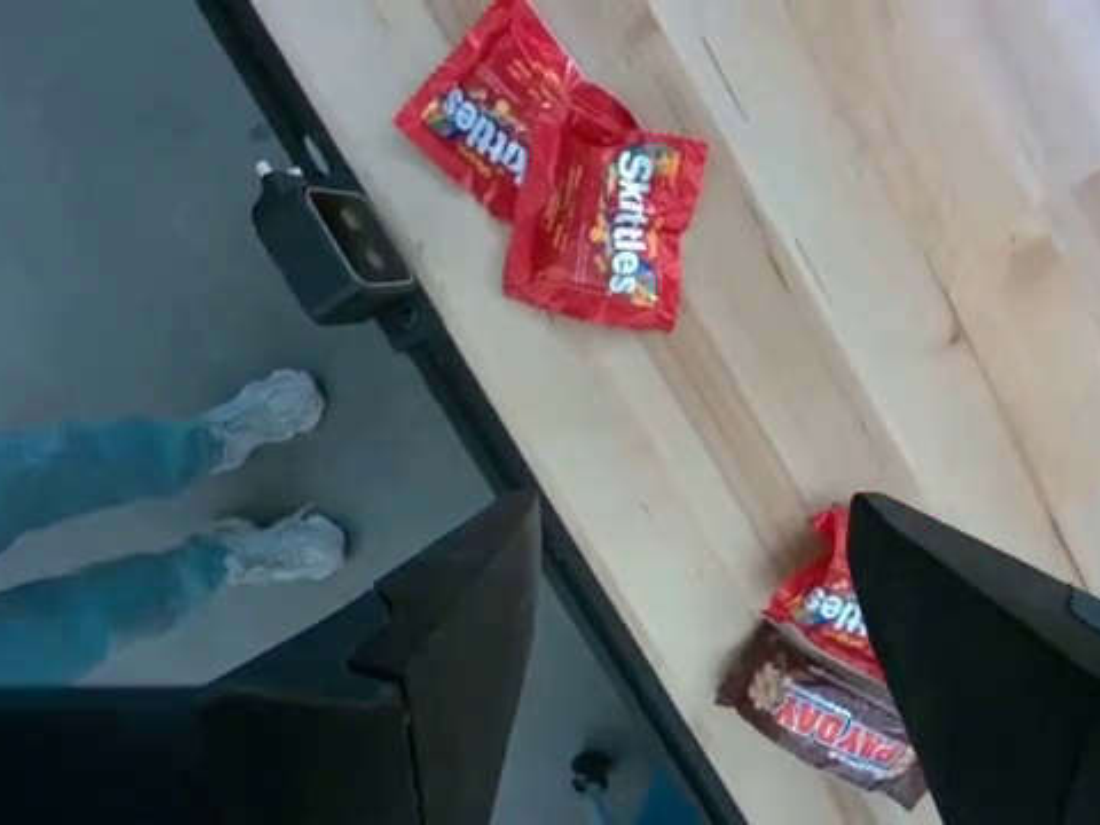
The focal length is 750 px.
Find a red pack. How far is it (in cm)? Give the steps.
Pixel: (615, 175)
Edge pixels: (584, 318), (627, 112)
Span in the image = √((627 - 584)² + (318 - 112)²) = 210 px
True span ≈ 8.3 cm
Depth = focal length × true span / span in the image = 750 × 8.3 / 210 = 29.6 cm
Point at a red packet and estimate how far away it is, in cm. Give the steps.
Pixel: (489, 101)
Edge pixels: (447, 172), (558, 45)
Span in the image = √((558 - 447)² + (172 - 45)²) = 169 px
True span ≈ 6.8 cm
Depth = focal length × true span / span in the image = 750 × 6.8 / 169 = 30.2 cm
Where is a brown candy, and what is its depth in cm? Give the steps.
Pixel: (789, 690)
Edge pixels: (809, 761), (858, 678)
Span in the image = √((858 - 809)² + (761 - 678)²) = 96 px
True span ≈ 3.9 cm
Depth = focal length × true span / span in the image = 750 × 3.9 / 96 = 30.5 cm
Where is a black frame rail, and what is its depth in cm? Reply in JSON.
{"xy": [415, 333], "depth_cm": 32.0}
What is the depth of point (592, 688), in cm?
123.8
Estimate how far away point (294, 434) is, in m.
1.216
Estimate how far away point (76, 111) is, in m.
1.203
